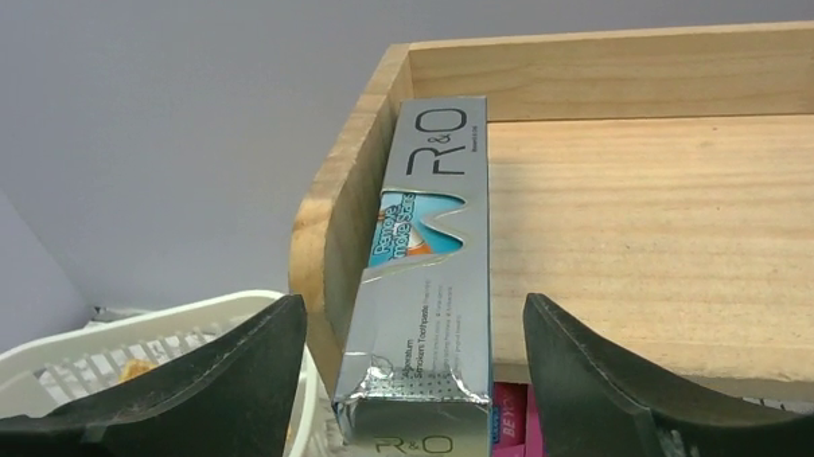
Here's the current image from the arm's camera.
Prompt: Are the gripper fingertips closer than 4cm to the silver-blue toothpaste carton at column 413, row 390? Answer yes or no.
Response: Yes

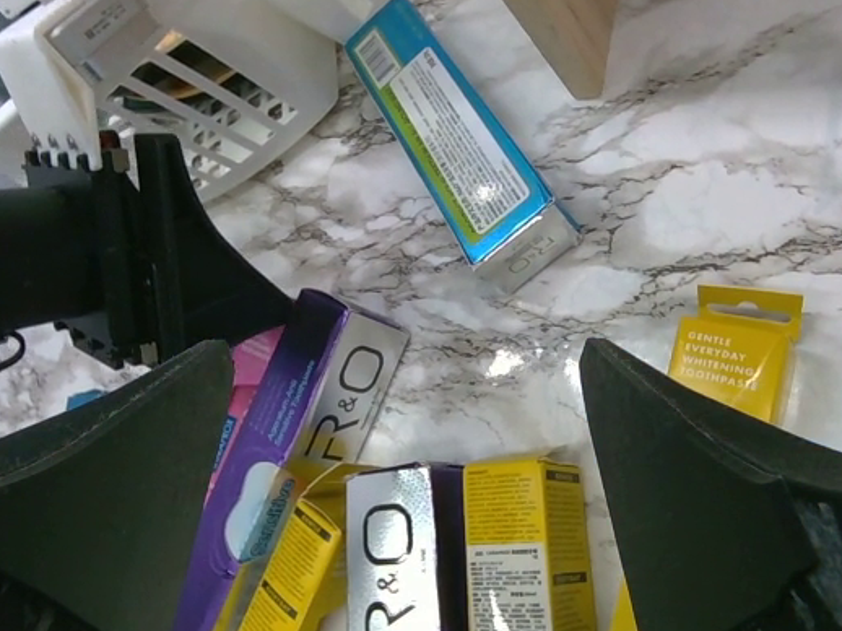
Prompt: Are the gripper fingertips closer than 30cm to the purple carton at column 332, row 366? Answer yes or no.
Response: Yes

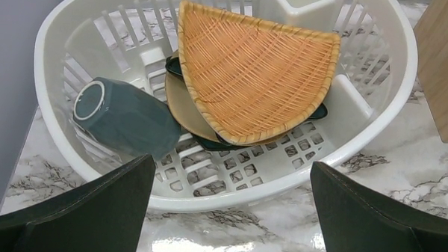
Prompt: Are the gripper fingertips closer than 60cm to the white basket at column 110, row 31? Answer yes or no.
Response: Yes

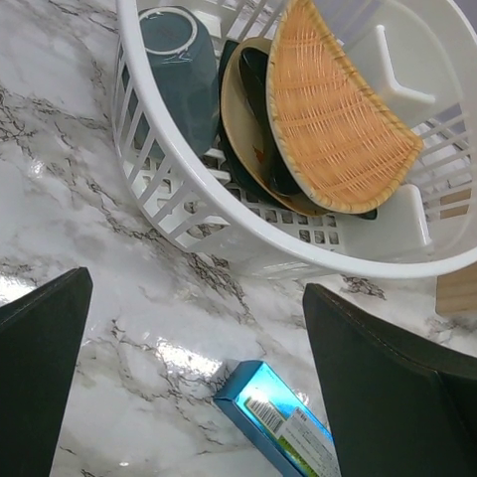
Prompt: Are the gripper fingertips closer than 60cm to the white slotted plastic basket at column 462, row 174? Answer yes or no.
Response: Yes

